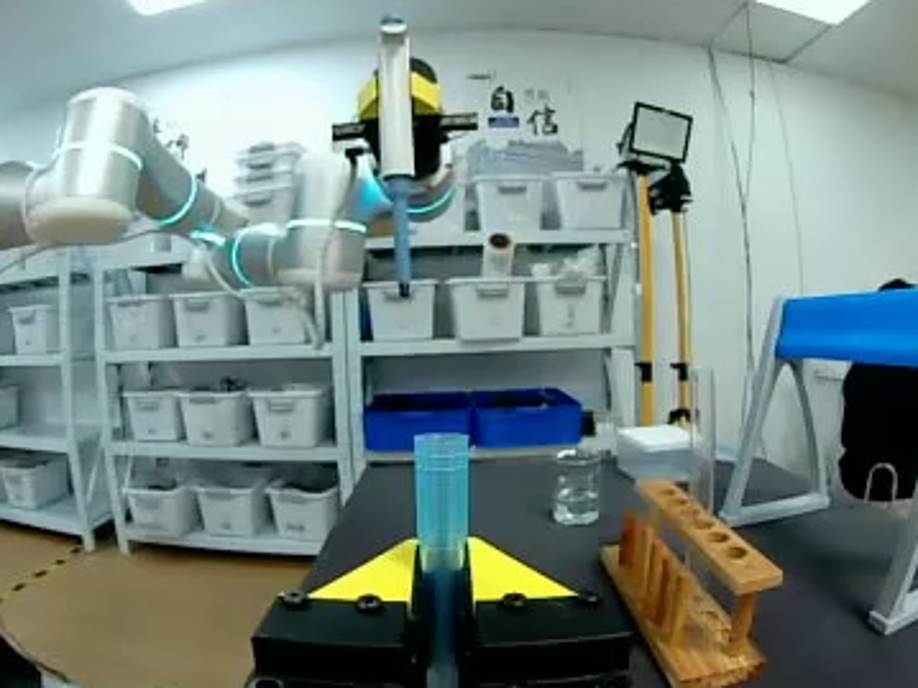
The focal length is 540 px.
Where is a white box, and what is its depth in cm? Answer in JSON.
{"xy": [489, 303], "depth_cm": 200.3}
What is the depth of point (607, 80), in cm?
257.2
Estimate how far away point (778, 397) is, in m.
2.613
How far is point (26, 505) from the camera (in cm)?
219.5
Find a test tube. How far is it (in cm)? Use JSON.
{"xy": [438, 453], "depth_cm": 14.2}
